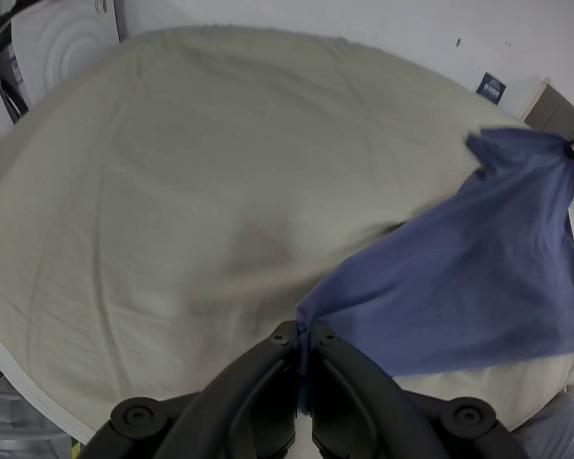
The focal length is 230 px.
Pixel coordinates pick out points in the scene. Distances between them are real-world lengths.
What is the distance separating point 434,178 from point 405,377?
0.249 m

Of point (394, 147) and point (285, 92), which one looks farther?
point (285, 92)

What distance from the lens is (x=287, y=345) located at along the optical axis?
86 mm

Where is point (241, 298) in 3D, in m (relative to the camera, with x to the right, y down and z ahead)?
(-0.036, 0.054, 0.170)

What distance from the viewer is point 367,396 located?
52 millimetres

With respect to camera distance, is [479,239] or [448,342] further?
[479,239]

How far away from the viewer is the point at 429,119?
1.185ft

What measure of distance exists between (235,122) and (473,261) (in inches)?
12.59

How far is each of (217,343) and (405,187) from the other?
253mm

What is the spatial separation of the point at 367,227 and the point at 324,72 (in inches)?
14.81

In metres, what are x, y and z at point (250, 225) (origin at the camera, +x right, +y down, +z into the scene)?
(-0.033, -0.004, 0.202)

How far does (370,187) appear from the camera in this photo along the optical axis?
0.238m

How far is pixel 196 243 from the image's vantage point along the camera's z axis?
189 mm

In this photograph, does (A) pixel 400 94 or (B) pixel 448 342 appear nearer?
(B) pixel 448 342

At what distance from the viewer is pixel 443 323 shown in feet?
0.498

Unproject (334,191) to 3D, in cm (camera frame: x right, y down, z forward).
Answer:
(4.8, -3.9, 22.9)

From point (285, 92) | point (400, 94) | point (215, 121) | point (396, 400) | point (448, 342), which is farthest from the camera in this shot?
point (400, 94)

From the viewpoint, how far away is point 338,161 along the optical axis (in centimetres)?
25.2

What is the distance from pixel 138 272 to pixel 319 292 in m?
0.150

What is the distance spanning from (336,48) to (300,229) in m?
0.691

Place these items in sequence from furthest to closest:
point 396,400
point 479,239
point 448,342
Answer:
point 479,239, point 448,342, point 396,400

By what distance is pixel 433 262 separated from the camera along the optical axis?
17.0cm

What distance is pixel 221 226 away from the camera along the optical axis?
199 millimetres
